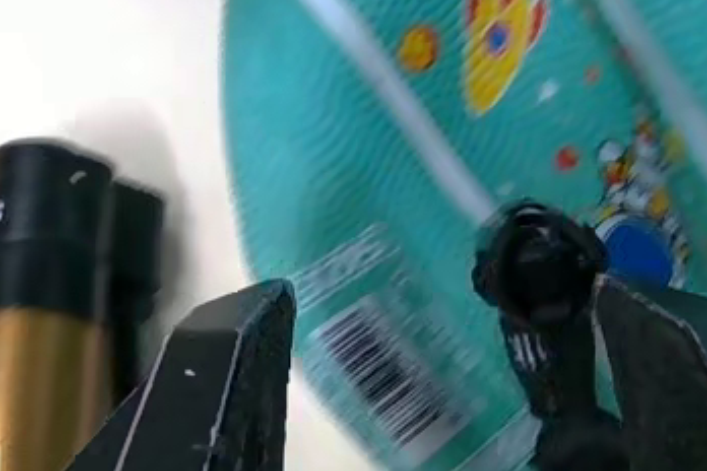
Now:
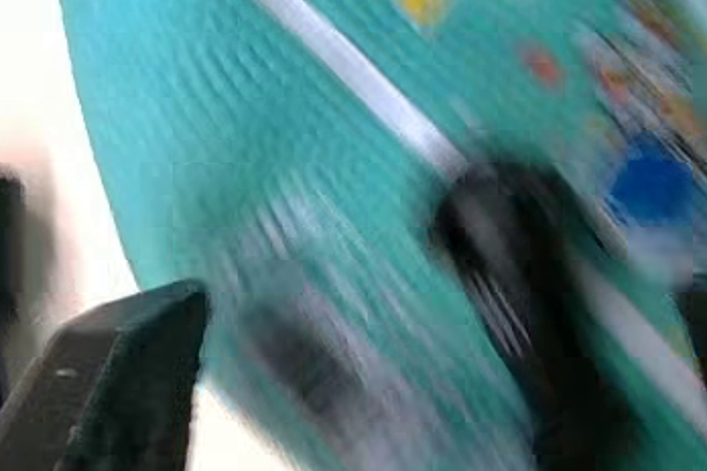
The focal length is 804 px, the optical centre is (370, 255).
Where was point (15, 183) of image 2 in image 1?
[161, 202]
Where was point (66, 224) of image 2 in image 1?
[194, 236]
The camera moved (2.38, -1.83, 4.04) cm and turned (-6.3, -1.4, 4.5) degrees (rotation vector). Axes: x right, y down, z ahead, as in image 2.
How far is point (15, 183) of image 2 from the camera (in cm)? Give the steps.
In image 1: (161, 202)
Lens distortion: small
With the camera's turn undone = (161, 202) rotated by (6.3, 1.4, -4.5) degrees = (172, 129)
Disparity in x = 172 - 15 = 157 px
Pixels from centre = 172 - 370 = -198 px
Depth = (focal length · move right - pixels from centre · move ahead) / disparity = (804 · 2.38 - (-198) · 4.04) / 157 = (1913.52 - (-799.92)) / 157 = 2713.44 / 157 = 17.3 cm
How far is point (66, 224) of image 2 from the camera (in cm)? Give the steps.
In image 1: (194, 236)
Lens distortion: small
With the camera's turn undone = (194, 236) rotated by (6.3, 1.4, -4.5) degrees = (209, 161)
Disparity in x = 209 - 66 = 143 px
Pixels from centre = 209 - 370 = -161 px
Depth = (focal length · move right - pixels from centre · move ahead) / disparity = (804 · 2.38 - (-161) · 4.04) / 143 = (1913.52 - (-650.44)) / 143 = 2563.96 / 143 = 17.9 cm
